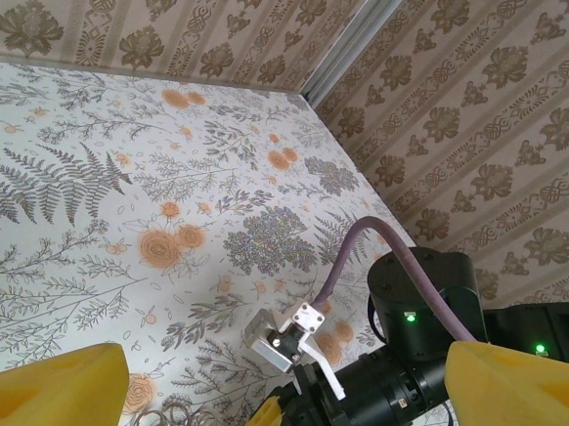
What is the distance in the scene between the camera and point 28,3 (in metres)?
0.424

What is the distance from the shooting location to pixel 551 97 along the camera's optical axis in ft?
1.998

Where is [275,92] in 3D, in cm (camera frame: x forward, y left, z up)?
(76.3, 1.9, 24.0)

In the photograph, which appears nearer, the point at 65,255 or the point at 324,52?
the point at 65,255

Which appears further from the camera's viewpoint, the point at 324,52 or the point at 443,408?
the point at 324,52

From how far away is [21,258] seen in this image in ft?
1.015

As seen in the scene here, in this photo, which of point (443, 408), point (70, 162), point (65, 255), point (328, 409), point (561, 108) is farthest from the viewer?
point (561, 108)

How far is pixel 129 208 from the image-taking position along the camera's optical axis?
40.0 cm

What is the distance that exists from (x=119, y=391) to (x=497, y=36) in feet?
2.505

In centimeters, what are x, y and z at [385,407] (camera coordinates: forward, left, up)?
(25.4, -6.8, -13.2)

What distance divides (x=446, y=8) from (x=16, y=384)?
812mm

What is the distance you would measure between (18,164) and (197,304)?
0.218m

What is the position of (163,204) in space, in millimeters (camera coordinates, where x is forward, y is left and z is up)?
(430, 137, 9)

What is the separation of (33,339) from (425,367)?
28.5cm

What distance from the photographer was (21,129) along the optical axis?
383mm

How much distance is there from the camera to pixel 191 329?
0.357m

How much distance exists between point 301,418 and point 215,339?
0.439ft

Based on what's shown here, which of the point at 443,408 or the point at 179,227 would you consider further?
the point at 443,408

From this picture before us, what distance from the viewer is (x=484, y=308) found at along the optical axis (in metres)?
0.721

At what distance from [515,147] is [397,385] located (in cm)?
55.7

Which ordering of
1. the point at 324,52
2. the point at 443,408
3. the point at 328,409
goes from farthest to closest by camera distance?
the point at 324,52
the point at 443,408
the point at 328,409

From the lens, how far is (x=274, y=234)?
508 millimetres

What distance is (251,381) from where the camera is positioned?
361mm
